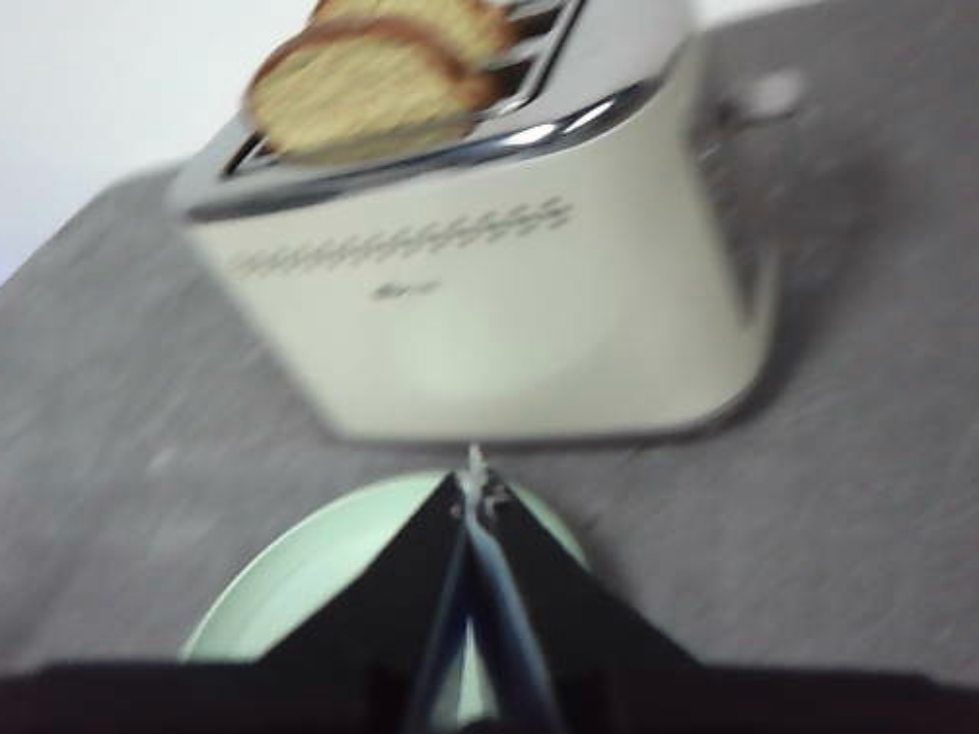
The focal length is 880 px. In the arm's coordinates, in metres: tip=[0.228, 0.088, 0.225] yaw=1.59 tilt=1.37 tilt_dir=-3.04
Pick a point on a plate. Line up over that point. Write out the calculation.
Plate: at (273, 583)
Where the gripper would land: below the picture
Gap right in the picture: about -0.173 m
Gap up in the picture: about 0.184 m
Picture right, in the arm's axes = (cos(yaw), sin(yaw)) = (cos(1.59), sin(1.59)) = (-0.019, 1.000)
Picture up, in the arm's axes = (-sin(yaw), cos(yaw)) = (-1.000, -0.019)
Move = gap right * picture right + gap up * picture up = -0.173 * (-0.019, 1.000) + 0.184 * (-1.000, -0.019) = (-0.181, -0.176) m
Target = tip + move = (0.228, 0.088) + (-0.181, -0.176) = (0.047, -0.088) m
Length of the move = sqrt((-0.181)^2 + (-0.176)^2) = 0.252 m
Already lined up (within 0.02 m)? 0.252 >= 0.02, so no
